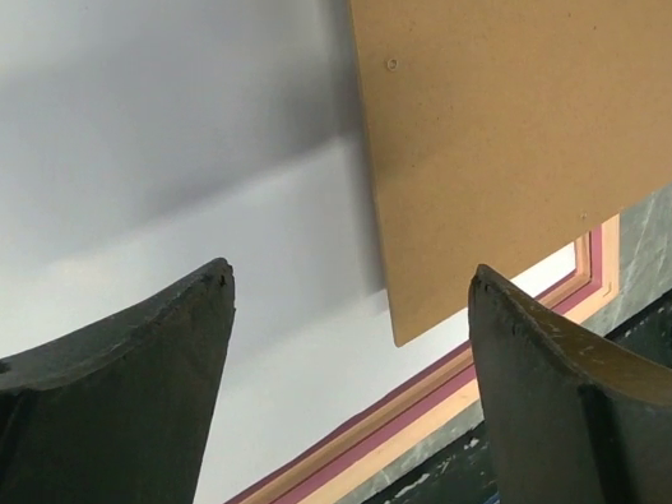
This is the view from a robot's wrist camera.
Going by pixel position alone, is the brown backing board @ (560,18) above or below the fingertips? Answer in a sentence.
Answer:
In the 2D image, the brown backing board @ (560,18) is above the fingertips.
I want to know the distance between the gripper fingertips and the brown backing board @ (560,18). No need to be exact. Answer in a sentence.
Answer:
The Euclidean distance from the gripper fingertips to the brown backing board @ (560,18) is 0.15 meters.
